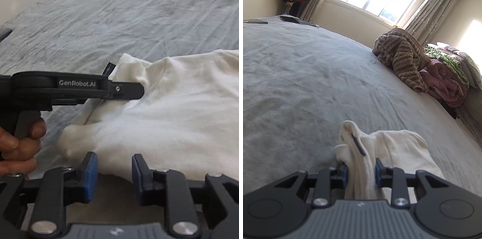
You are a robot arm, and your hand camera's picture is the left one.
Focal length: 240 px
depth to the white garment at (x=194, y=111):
207 mm
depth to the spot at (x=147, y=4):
508 mm
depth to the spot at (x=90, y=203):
223 mm
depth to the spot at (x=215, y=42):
327 mm
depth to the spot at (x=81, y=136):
232 mm
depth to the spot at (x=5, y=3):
1414 mm
